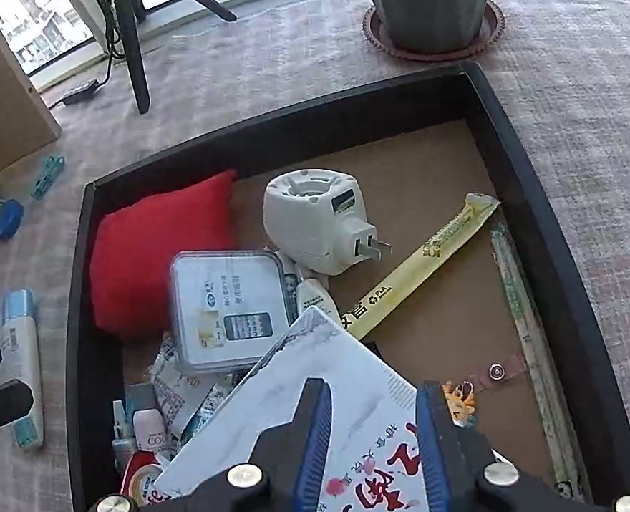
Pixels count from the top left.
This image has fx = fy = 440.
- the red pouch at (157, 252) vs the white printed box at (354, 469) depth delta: 12cm
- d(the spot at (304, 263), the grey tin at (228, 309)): 5cm
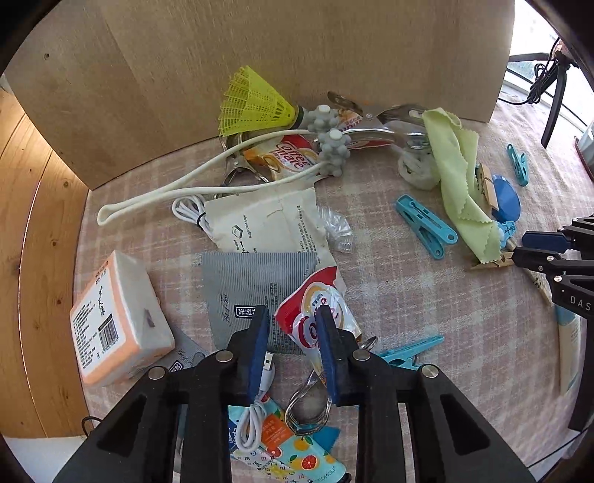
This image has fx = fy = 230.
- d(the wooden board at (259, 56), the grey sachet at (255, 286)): 17cm
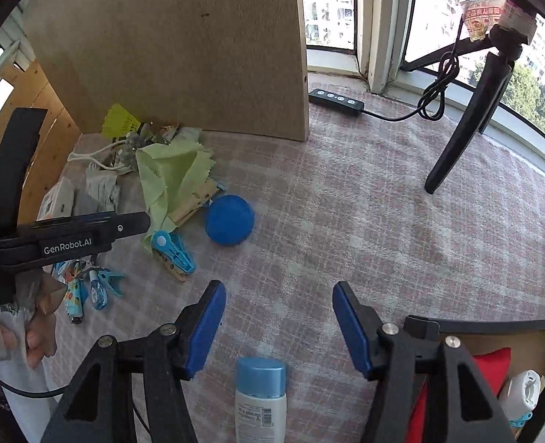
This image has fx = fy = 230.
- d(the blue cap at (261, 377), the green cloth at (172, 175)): 18cm
